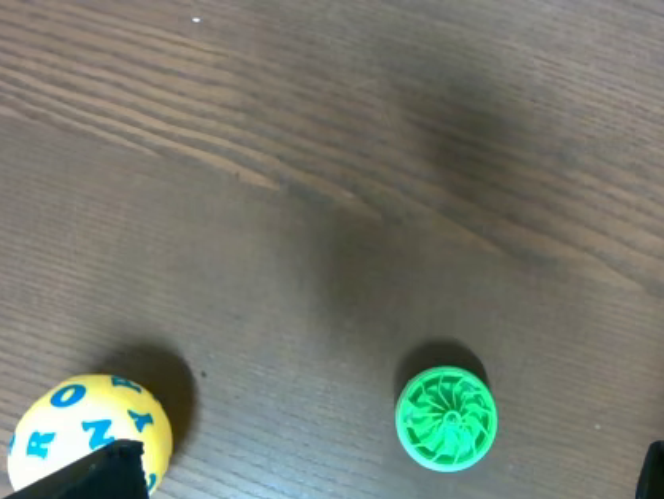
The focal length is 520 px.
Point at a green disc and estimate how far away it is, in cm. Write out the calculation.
Pixel: (447, 412)
Endpoints: (446, 366), (446, 471)
Span in pixels = 471 - 366 = 105 px
Physical span ≈ 5.2 cm
Distance from the camera = focal length * physical span / span in pixels = 520 * 5.2 / 105 = 25.8 cm
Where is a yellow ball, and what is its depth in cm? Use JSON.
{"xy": [97, 410], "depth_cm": 21.9}
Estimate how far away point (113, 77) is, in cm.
30.9
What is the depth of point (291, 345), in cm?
28.7
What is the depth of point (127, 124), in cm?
30.4
